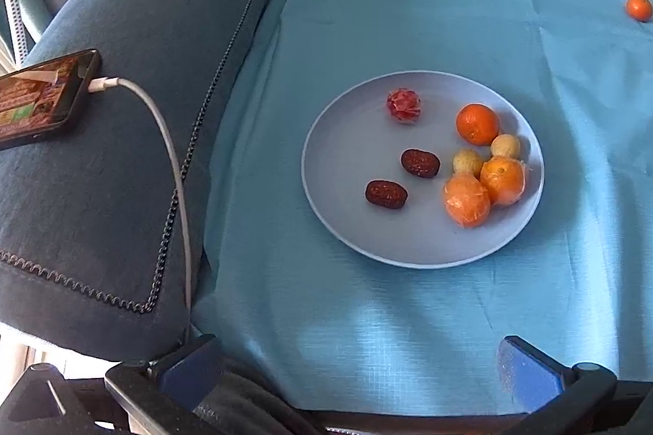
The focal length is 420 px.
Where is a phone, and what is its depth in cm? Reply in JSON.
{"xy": [21, 102], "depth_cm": 22.6}
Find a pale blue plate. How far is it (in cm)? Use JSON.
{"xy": [331, 211], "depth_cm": 32.6}
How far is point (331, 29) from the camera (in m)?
0.44
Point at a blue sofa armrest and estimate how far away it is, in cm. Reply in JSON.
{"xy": [110, 142], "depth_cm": 25.0}
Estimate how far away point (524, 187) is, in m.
0.31
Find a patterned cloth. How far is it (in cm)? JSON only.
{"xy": [601, 198], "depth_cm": 31.6}
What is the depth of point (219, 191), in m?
0.35
